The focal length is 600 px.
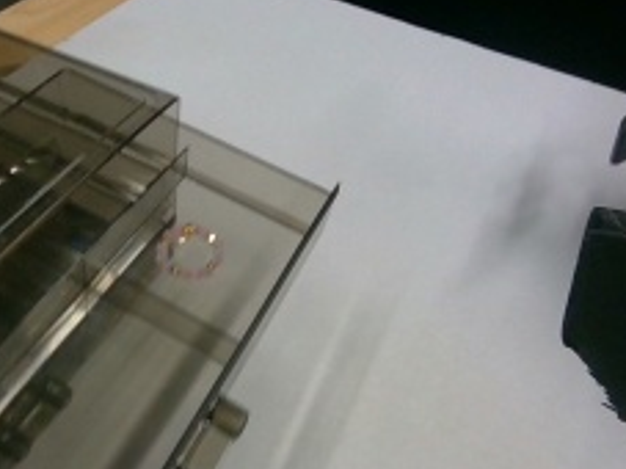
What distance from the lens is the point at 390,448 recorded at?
0.277 metres

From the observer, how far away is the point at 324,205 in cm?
23.0

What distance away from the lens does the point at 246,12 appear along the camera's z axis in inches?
20.11

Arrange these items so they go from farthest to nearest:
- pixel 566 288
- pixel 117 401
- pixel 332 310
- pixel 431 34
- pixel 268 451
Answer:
pixel 431 34
pixel 566 288
pixel 332 310
pixel 268 451
pixel 117 401

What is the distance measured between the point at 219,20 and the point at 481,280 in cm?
30.2

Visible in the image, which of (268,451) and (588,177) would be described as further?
(588,177)

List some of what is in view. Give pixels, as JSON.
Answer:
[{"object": "small beaded ring", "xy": [188, 252]}]

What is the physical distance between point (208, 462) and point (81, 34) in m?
0.389

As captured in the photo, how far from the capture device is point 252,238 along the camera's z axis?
256mm

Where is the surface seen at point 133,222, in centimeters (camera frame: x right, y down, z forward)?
(-7.1, -0.5, 23.1)

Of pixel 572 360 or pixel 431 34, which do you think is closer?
pixel 572 360

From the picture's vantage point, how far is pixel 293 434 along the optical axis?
10.65 inches

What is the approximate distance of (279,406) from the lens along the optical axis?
278 mm

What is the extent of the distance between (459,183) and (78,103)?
250mm

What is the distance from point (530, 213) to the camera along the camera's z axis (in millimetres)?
399

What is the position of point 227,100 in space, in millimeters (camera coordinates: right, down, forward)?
(-62, -96, 424)

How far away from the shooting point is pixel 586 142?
46.2cm

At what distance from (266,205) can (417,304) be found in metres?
0.120
